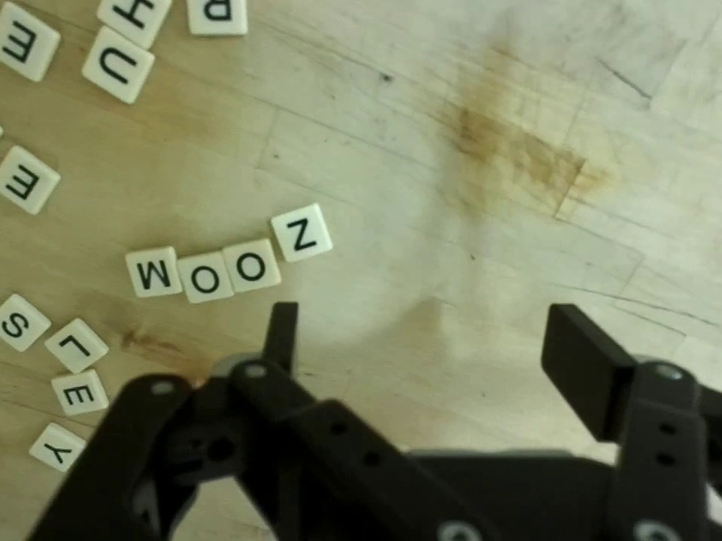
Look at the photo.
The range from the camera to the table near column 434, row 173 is 0.203 meters.
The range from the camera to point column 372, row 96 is 0.192 meters.
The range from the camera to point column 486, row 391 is 0.239 meters.
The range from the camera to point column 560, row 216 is 0.212 meters.
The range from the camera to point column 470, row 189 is 0.206 meters.
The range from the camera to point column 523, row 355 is 0.233 meters.
